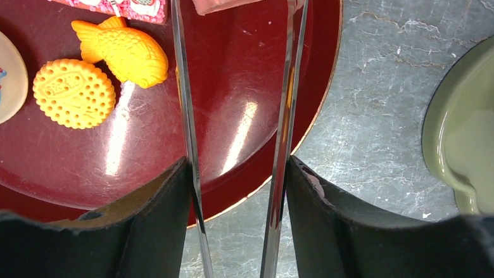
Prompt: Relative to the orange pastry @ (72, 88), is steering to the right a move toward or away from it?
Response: away from

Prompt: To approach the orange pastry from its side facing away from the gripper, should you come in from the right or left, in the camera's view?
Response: left

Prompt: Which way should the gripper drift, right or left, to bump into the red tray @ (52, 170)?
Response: left

